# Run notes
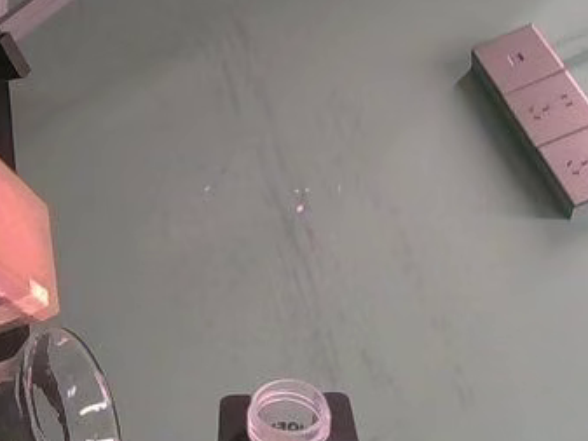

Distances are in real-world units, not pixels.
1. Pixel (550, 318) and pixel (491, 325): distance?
~0.062 metres
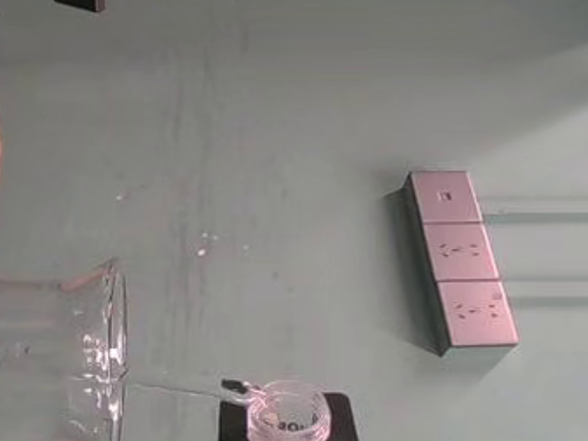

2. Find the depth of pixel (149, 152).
Roughly 0.942 metres from the viewpoint.
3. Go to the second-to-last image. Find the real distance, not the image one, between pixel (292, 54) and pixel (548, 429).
roughly 0.594 metres
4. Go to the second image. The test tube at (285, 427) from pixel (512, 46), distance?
Best guess: 1.167 metres.
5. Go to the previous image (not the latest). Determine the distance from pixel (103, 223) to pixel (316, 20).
Around 0.436 metres, point to point.
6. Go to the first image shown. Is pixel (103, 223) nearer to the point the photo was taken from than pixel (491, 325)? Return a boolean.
false
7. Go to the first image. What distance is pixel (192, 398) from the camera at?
I'd estimate 0.803 metres.
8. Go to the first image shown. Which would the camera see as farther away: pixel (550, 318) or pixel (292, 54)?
The more distant is pixel (292, 54).
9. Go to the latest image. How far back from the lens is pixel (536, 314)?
0.908 metres or so.
